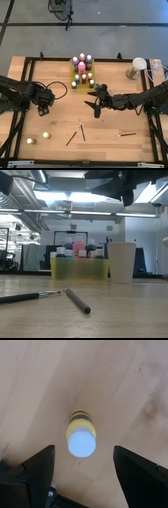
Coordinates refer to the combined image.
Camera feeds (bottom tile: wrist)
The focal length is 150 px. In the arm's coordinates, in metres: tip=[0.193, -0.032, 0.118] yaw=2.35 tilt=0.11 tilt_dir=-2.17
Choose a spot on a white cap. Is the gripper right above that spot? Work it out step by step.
White cap: at (81, 435)
Going straight down, the gripper lands at: (81, 437)
Gap right in the picture ~ 0.000 m
Gap up in the picture ~ 0.001 m
Picture right, in the arm's axes = (cos(yaw), sin(yaw)) = (cos(2.35), sin(2.35)) = (-0.703, 0.711)
Picture up, in the arm's axes = (-sin(yaw), cos(yaw)) = (-0.711, -0.703)
Move = gap right * picture right + gap up * picture up = 0.000 * (-0.703, 0.711) + 0.001 * (-0.711, -0.703) = (-0.001, -0.001) m
New position = tip + move = (0.193, -0.032) + (-0.001, -0.001) = (0.192, -0.033) m
Distance to move = sqrt((-0.001)**2 + (-0.001)**2) = 0.001 m
Lined up (within 0.02 m)? 0.001 < 0.02, so yes
